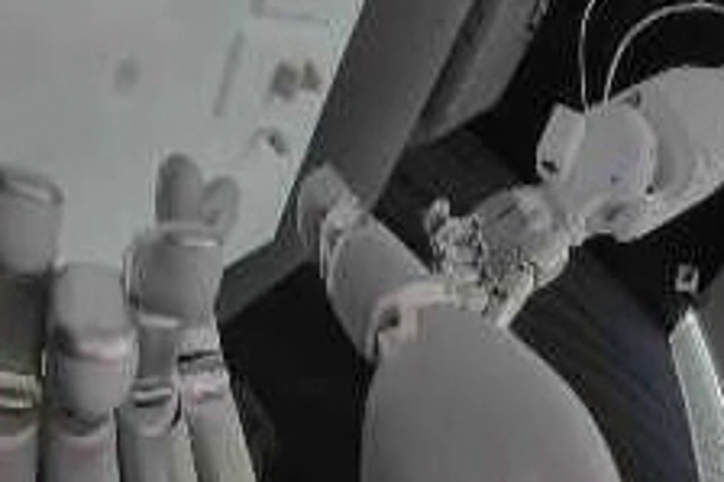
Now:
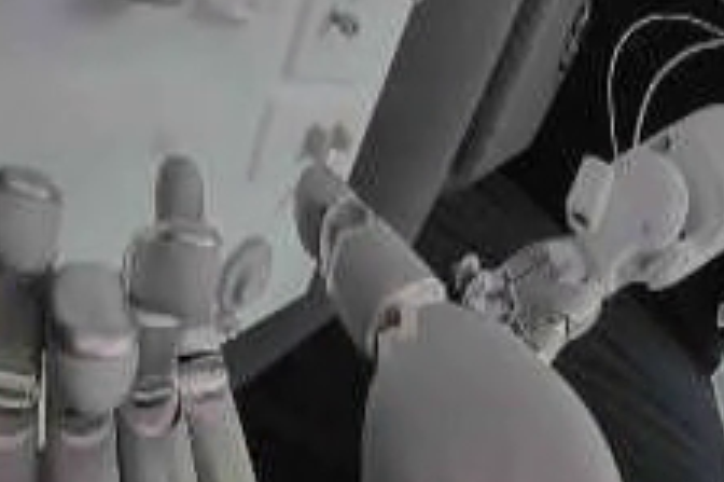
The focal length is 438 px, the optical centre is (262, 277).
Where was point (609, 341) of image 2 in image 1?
[571, 293]
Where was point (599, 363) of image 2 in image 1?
[562, 316]
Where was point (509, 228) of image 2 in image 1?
[474, 182]
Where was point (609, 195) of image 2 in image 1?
[579, 146]
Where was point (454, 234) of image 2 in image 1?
[420, 186]
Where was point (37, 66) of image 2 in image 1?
out of view
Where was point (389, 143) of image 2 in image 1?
[359, 86]
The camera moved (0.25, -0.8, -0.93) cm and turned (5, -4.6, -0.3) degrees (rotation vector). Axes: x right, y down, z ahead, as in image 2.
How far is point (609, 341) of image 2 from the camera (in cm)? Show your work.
In image 1: (571, 293)
Lens distortion: too large to triangulate
Estimated depth ≈ 193.0 cm
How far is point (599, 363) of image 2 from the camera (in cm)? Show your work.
In image 1: (562, 316)
Lens distortion: too large to triangulate
Estimated depth ≈ 176.5 cm
